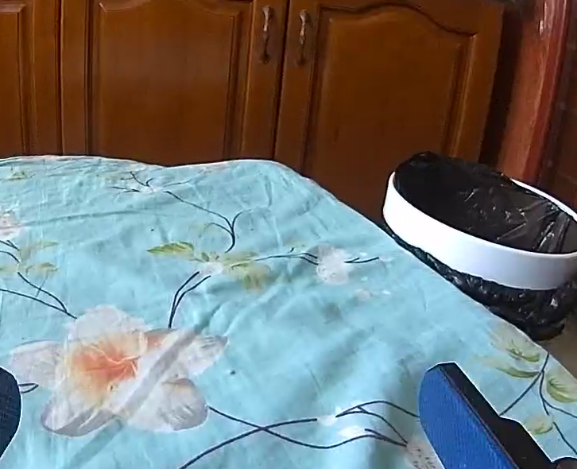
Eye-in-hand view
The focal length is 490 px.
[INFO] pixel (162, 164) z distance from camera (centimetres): 98.9
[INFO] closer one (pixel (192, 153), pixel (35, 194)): pixel (35, 194)
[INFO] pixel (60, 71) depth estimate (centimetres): 88.5
